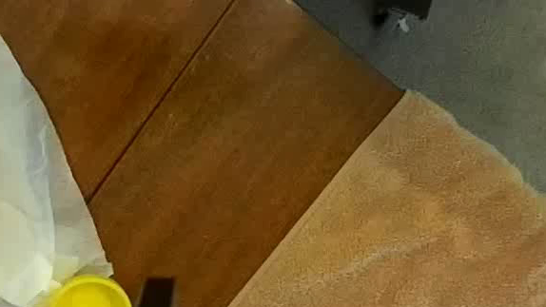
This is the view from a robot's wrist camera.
Give me the depth of the surface at <89, 303>. Tell me briefly. -> The surface at <89, 303> has a depth from the camera of 0.51 meters.
Give me the depth of the surface at <466, 163>. Tell me briefly. -> The surface at <466, 163> has a depth from the camera of 0.57 meters.
Give me the depth of the surface at <521, 74>. Tell me briefly. -> The surface at <521, 74> has a depth from the camera of 1.41 meters.
Give me the depth of the surface at <412, 146>. Tell me briefly. -> The surface at <412, 146> has a depth from the camera of 0.56 meters.
